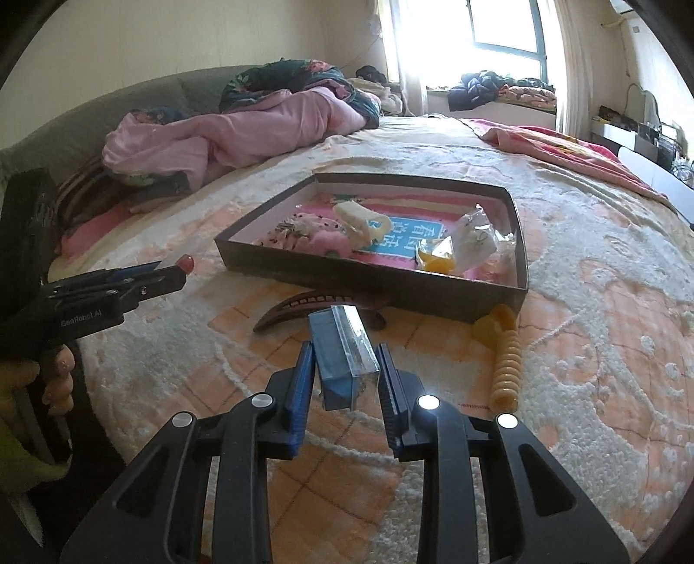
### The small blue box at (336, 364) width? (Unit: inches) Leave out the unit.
0.9

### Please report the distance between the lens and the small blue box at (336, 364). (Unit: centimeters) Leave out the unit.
10.2

